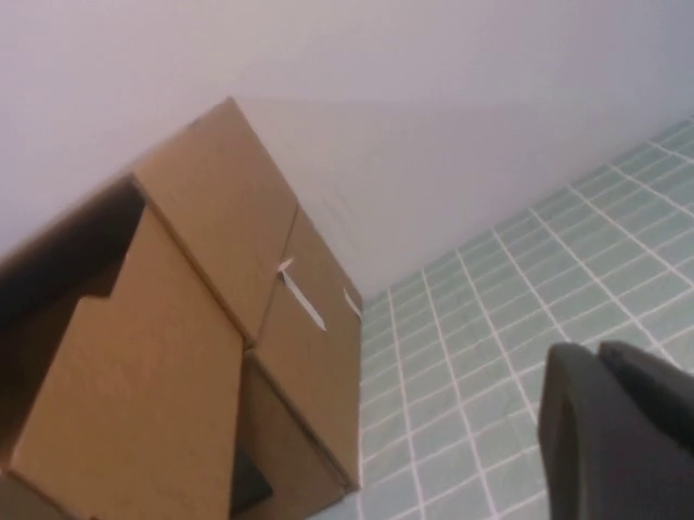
I'd like the distance from the camera to point x=243, y=61. Round it.
=> 66 cm from the camera.
How far is the box seen at x=195, y=324 from me, looking through this camera? Round it.
=> Close to 40 cm.
Need the closer of the pale wall seen at x=434, y=130 and point x=323, y=460 to the camera.
=> Closer: point x=323, y=460
Which has the larger distance to the camera, point x=154, y=194 or point x=457, y=144?
=> Point x=457, y=144.
Estimate depth: point x=658, y=79. Round it.
=> I'd estimate 70 cm.
